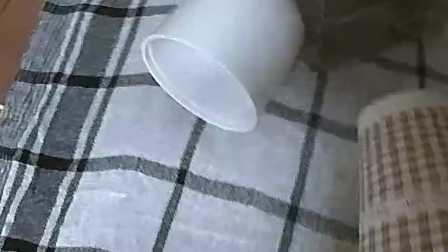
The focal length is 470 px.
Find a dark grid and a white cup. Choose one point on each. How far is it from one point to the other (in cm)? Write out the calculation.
Dark grid: pixel (53, 157), depth ~ 26.7 cm
White cup: pixel (221, 55), depth ~ 20.0 cm
Offset in the image plane ~ 10.2 cm
Depth offset = 26.7 - 20.0 = 6.7 cm
Straight-line distance = sqrt(offset in the image plane**2 + depth offset**2) = sqrt(10.2**2 + 6.7**2) = 12.2 cm
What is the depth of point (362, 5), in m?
0.22
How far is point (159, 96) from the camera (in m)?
0.27
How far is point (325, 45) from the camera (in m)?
0.25
